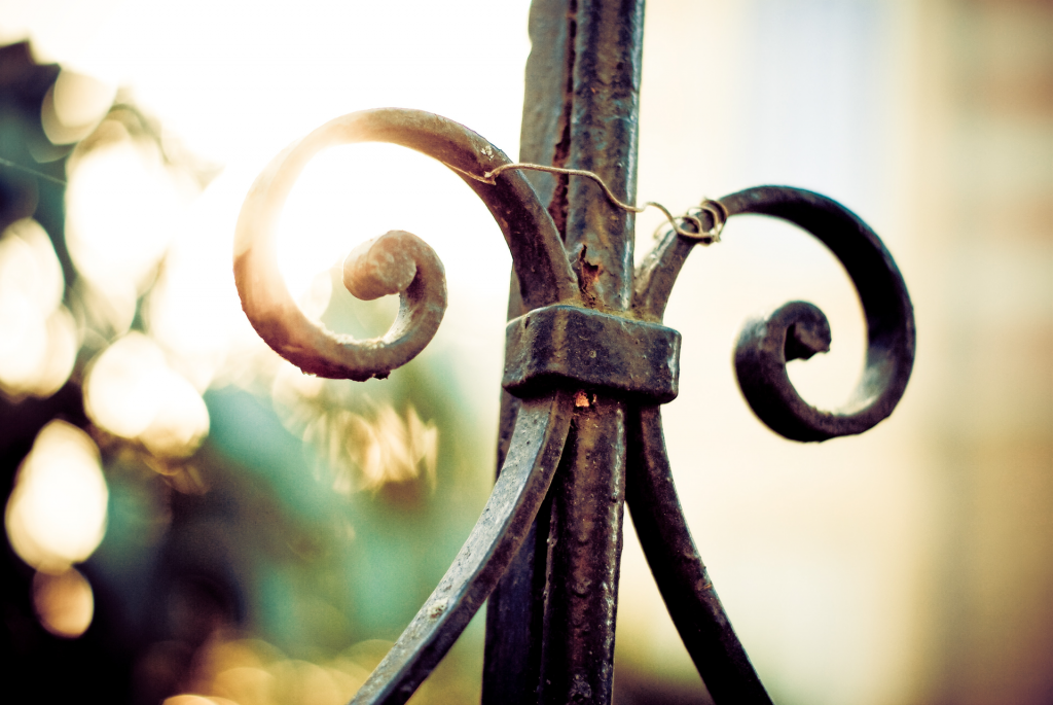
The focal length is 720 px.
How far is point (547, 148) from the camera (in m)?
0.21
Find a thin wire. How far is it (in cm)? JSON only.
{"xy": [616, 202], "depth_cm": 19.7}
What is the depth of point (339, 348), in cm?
15.4
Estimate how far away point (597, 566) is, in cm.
17.9
